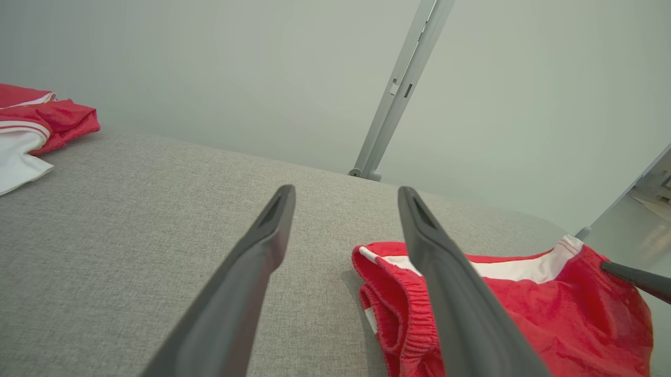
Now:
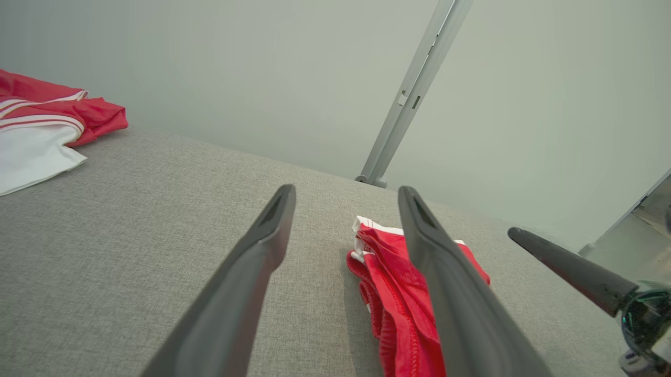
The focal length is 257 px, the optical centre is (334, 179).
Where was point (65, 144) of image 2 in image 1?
[28, 152]
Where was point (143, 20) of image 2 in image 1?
[117, 15]
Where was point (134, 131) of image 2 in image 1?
[108, 134]
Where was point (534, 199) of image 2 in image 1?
[530, 185]
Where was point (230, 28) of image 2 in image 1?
[209, 19]
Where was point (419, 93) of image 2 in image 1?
[411, 82]
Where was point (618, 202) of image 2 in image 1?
[613, 185]
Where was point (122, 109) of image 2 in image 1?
[93, 110]
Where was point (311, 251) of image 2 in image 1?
[301, 254]
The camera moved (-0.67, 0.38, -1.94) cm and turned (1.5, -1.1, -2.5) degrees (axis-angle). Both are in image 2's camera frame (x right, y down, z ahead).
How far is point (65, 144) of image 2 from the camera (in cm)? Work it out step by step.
Same point in image 1: (28, 152)
Lens distortion: too large to triangulate
Depth by eye ≈ 24.9 cm
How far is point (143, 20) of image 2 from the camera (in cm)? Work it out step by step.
Same point in image 1: (117, 15)
Lens distortion: too large to triangulate
Depth by eye ≈ 53.0 cm
